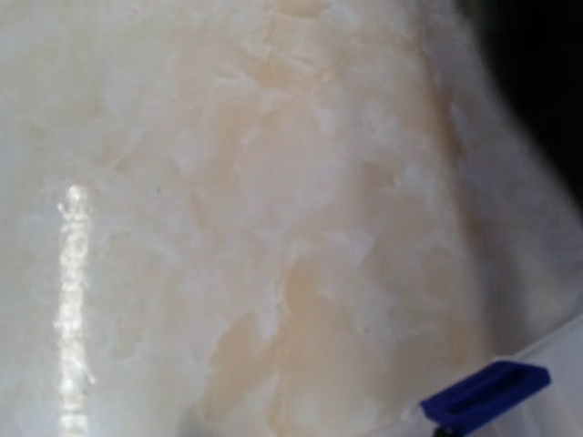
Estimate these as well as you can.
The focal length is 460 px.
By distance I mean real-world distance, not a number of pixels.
distance from pixel 313,407 to pixel 258,19? Reply in plain English.
Around 13.6 cm.

distance from pixel 253,122 to pixel 548,422? Reply in plain English.
Around 13.0 cm.

distance from pixel 92,282 to pixel 205,114? Reply in plain English.
Around 6.4 cm.

Depth to pixel 313,407, please. Reply in plain English.
Close to 11.7 cm.

Estimate the camera's range to pixel 258,19. Reply in plain English.
The depth is 16.7 cm.

Which is further off, pixel 368,394 or pixel 253,122? Reply in plain English.
Pixel 253,122.

Can you tell if pixel 548,422 is closer to the camera than pixel 205,114?
Yes.

